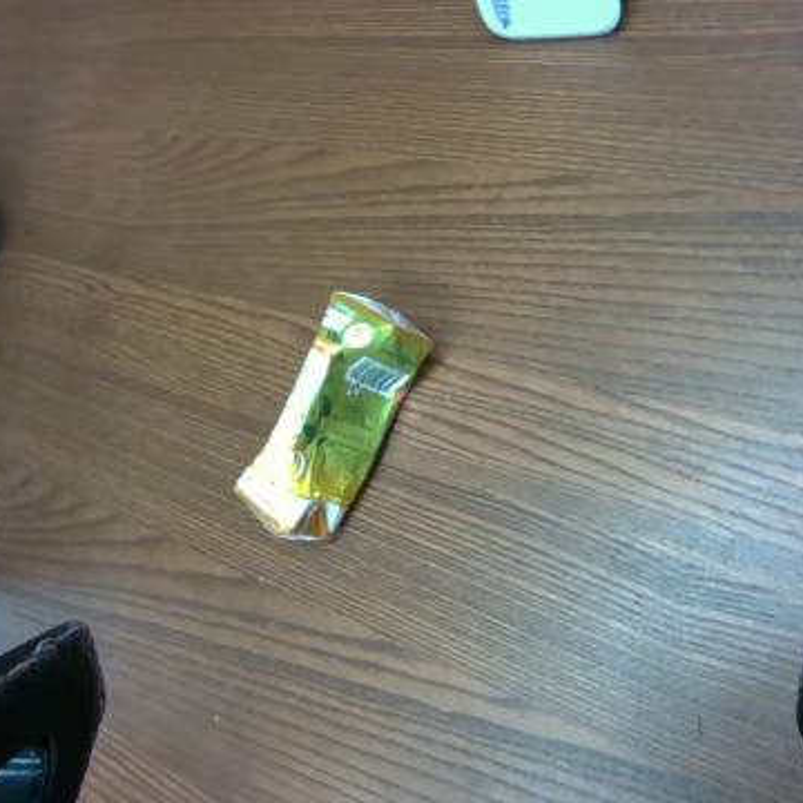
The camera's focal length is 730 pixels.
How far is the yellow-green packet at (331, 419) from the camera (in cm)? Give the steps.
Physical size ≈ 13.6 cm
Opposite edges: (274, 533), (388, 309)
Size in the image = √((388 - 274)² + (533 - 309)²) = 251 px
Distance = focal length × physical size / size in the image = 730 × 13.6 / 251 = 39.6 cm
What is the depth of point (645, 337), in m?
0.383
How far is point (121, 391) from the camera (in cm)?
52.3
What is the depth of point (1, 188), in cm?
64.9
